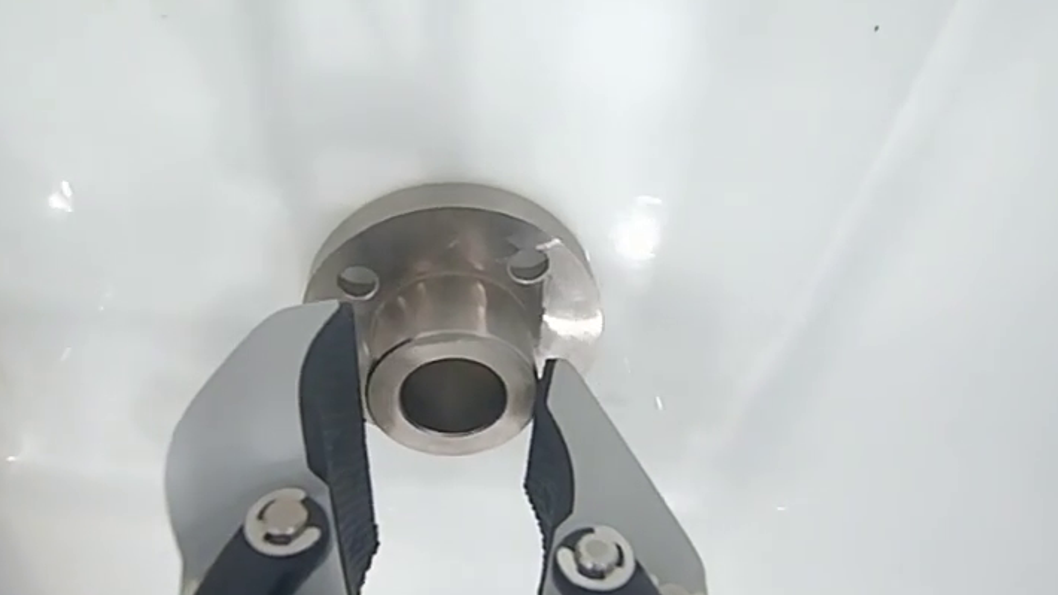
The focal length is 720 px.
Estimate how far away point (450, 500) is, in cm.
17.4
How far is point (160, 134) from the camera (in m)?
0.11
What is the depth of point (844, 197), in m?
0.12
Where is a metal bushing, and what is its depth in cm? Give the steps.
Location: (465, 288)
Opposite edges: (363, 362), (579, 246)
Apparent span = sqrt((579 - 363)^2 + (362 - 246)^2) = 245 px
Physical span: about 4.2 cm
Distance = focal length * physical span / apparent span = 720 * 4.2 / 245 = 12.3 cm
